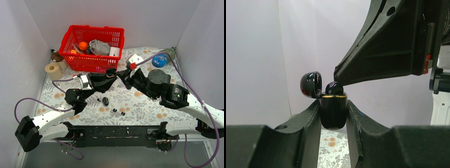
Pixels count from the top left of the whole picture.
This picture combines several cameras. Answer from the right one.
The breadth of the lid located at 311,84 is about 18 mm.
